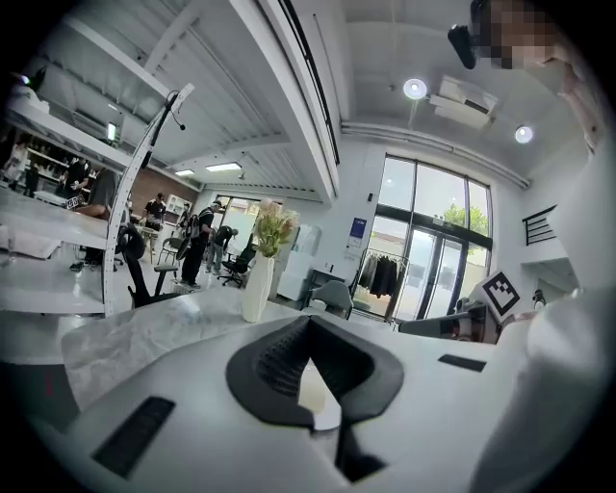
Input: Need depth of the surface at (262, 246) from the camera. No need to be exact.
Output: Maybe 40 centimeters.
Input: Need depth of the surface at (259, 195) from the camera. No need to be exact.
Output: Maybe 429 centimeters.
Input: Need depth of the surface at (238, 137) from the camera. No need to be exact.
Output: Maybe 211 centimeters.
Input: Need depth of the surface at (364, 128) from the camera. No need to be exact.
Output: Maybe 325 centimeters.
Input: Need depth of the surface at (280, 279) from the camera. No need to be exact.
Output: Maybe 305 centimeters.
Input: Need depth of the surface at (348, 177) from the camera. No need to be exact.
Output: Maybe 352 centimeters.
